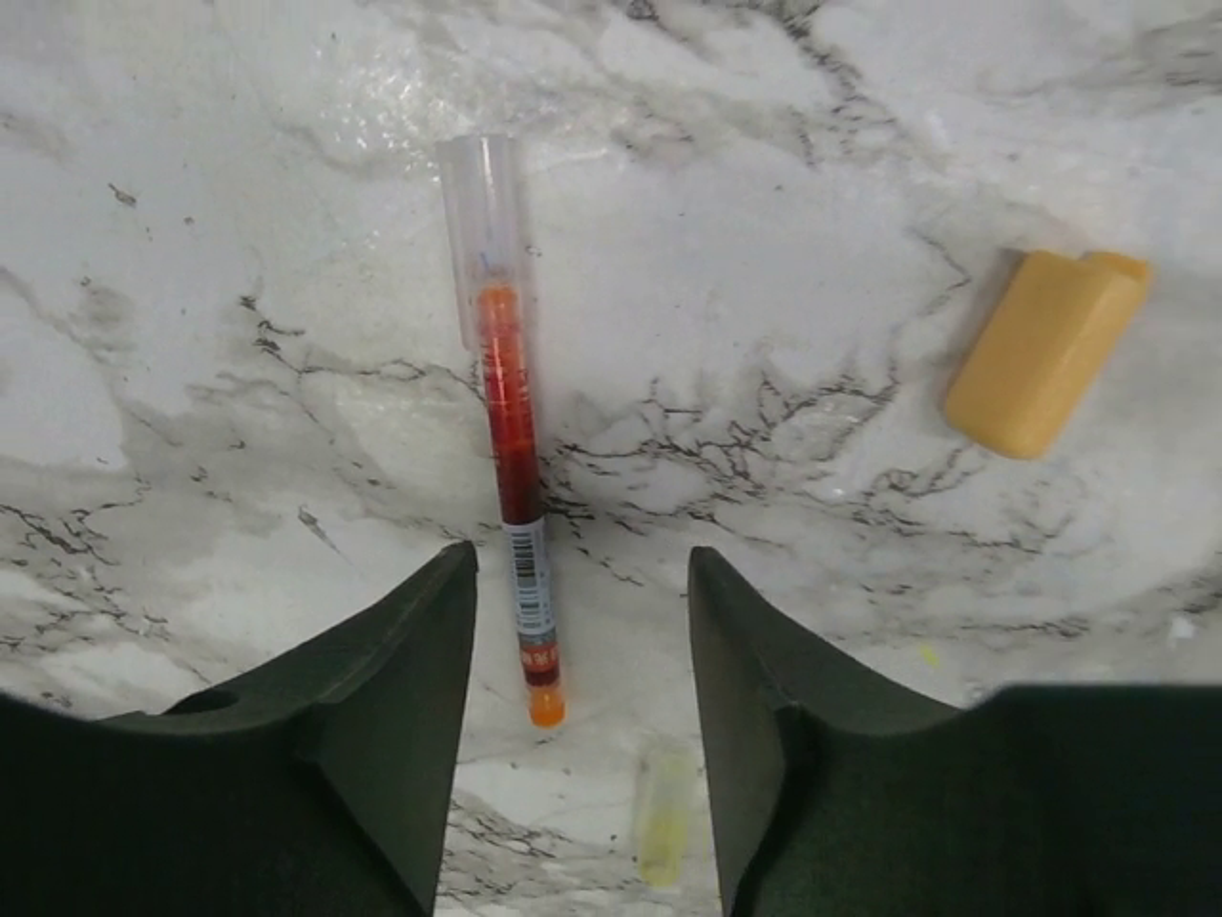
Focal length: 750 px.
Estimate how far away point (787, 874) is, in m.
0.066
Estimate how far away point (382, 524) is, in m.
0.186
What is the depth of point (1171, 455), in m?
0.171
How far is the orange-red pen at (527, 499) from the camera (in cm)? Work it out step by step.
Physical size ≈ 14.2 cm
Edge pixels: (474, 136), (560, 722)
Apparent size = √((560 − 474)² + (722 − 136)²) = 592 px
Depth = focal length × physical size ÷ apparent size = 750 × 14.2 ÷ 592 = 18.0 cm
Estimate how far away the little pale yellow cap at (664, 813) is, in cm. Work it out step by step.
Physical size ≈ 1.6 cm
Edge pixels: (634, 810), (689, 817)
Apparent size = √((689 − 634)² + (817 − 810)²) = 55 px
Depth = focal length × physical size ÷ apparent size = 750 × 1.6 ÷ 55 = 21.8 cm
